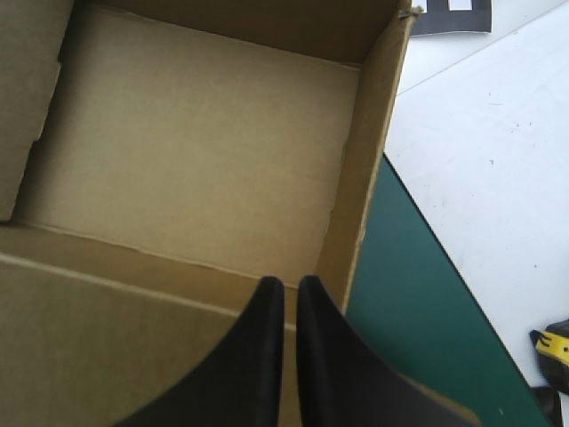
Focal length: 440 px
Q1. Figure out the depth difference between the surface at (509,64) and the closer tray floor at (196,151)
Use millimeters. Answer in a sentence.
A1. It's 79 mm deeper.

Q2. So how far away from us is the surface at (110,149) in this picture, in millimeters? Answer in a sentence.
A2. The depth is 307 mm.

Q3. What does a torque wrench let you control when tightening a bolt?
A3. It lets you control how much turning force is applied to the bolt.

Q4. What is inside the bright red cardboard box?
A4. The box is brown, and looks empty.

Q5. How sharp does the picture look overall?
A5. It looks rather soft and lacks fine detail.

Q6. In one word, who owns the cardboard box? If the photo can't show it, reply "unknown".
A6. Unknown

